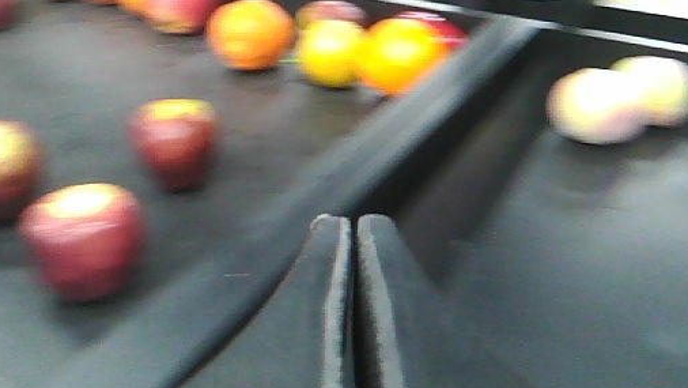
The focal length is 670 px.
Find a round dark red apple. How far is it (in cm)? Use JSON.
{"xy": [174, 132], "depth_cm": 59.5}
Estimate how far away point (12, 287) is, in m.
0.508
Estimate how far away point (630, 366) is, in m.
0.443
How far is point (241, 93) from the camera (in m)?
0.833
